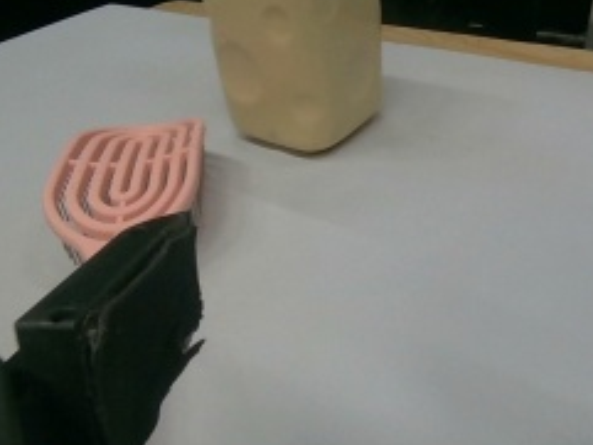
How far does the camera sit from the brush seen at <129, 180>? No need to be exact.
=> 28 cm
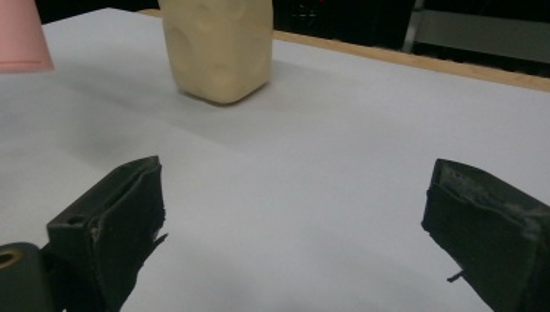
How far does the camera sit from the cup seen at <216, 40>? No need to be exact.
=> 26 cm
